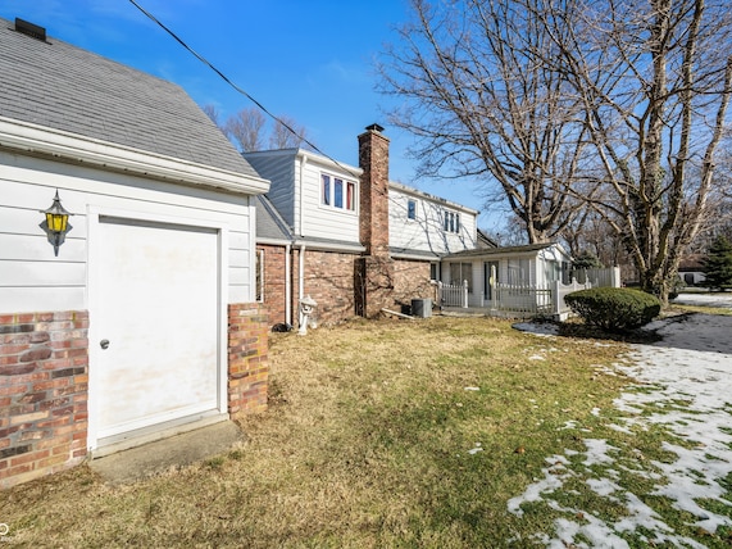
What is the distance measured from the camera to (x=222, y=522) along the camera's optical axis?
2549 mm

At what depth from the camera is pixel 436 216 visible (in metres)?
16.8

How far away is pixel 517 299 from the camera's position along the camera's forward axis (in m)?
13.4

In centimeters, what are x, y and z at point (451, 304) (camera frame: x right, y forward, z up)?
(391, 1549, -136)

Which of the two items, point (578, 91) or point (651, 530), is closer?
point (651, 530)

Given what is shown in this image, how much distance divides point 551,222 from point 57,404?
2035 cm

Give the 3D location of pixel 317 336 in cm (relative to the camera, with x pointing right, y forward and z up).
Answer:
(-129, 936, -167)

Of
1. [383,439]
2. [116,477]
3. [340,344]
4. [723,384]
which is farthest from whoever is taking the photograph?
[340,344]

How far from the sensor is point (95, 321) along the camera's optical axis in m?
3.32

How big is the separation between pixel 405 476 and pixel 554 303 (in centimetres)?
1116

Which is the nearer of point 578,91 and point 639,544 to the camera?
point 639,544

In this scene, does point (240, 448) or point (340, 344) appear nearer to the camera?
point (240, 448)

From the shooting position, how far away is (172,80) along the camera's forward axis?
6.32 m

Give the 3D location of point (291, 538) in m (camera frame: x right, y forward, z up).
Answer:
(-0.50, 2.38, -1.79)

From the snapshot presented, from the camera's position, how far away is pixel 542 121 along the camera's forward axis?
373 inches

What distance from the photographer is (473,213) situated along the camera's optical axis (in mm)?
18922

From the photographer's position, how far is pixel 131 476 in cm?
308

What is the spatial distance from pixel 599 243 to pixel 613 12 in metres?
33.1

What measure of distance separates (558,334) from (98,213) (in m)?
10.6

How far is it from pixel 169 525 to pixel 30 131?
10.9ft

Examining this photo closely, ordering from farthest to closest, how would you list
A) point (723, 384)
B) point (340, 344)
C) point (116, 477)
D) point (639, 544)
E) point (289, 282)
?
1. point (289, 282)
2. point (340, 344)
3. point (723, 384)
4. point (116, 477)
5. point (639, 544)

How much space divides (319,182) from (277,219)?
1.96m

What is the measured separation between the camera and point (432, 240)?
16.5 metres
